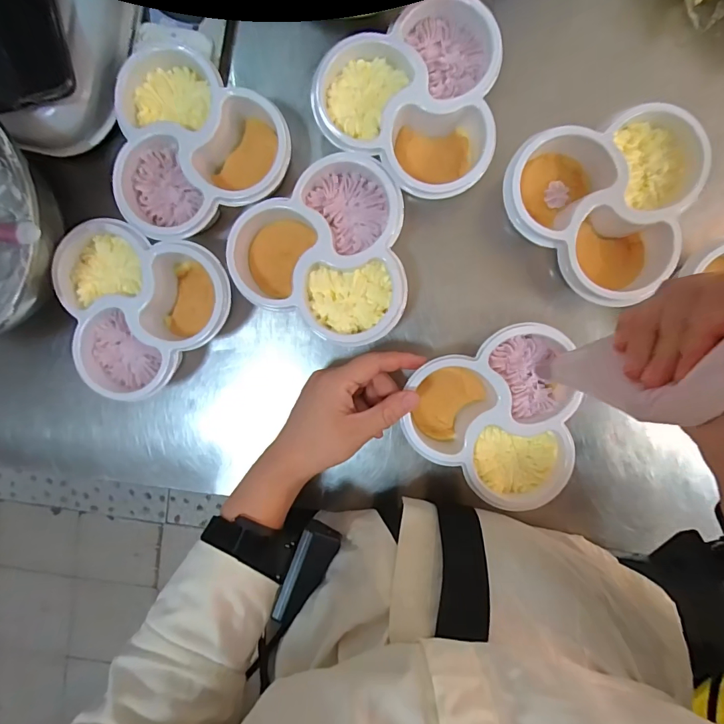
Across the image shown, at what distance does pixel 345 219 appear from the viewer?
333 millimetres

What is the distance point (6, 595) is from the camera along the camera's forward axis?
46.12 inches

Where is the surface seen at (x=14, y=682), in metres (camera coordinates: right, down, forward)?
(-1.000, 0.924, 1.203)

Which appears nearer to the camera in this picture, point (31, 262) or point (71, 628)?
point (31, 262)

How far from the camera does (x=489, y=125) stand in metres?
0.310

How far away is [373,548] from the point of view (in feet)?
0.997

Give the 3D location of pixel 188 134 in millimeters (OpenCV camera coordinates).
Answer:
(-132, -173, 317)

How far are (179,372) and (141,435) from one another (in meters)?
0.070

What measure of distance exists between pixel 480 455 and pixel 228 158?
0.324 m

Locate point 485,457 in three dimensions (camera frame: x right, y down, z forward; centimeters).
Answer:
(10.1, 7.8, 34.2)

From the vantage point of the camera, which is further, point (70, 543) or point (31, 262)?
point (70, 543)

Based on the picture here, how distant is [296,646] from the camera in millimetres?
284

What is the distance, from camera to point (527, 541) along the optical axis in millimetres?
306

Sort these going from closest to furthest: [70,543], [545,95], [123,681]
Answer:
[123,681], [545,95], [70,543]

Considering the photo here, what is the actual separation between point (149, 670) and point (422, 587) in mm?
172

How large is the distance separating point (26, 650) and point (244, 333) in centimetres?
145.7

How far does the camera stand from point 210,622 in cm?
26.6

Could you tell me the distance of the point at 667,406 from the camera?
7.60 inches

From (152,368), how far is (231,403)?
2.89 inches

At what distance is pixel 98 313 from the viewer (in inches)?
13.45

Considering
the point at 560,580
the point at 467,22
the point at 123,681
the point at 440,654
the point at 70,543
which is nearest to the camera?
the point at 440,654

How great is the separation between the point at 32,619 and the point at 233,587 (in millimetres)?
1376

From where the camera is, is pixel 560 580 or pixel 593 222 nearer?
pixel 560 580
